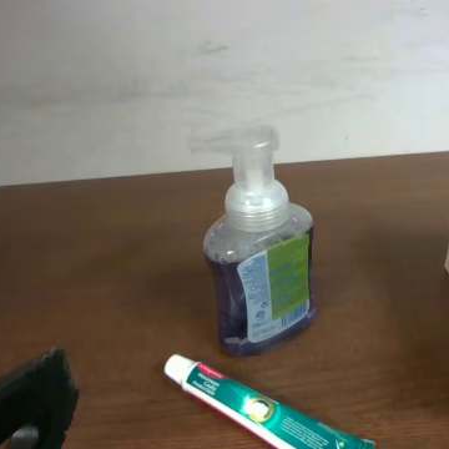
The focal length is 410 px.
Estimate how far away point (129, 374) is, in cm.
29.9
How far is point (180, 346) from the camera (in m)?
0.322
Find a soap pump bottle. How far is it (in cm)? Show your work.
Location: (258, 238)
Endpoints: (203, 248), (312, 230)
Span in the image = sqrt((312 - 203)^2 + (248 - 230)^2) = 110 px
Real span: about 7.3 cm
Distance = focal length * real span / span in the image = 410 * 7.3 / 110 = 27.2 cm
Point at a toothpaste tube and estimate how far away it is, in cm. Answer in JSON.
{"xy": [286, 428], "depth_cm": 24.1}
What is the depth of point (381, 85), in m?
0.570
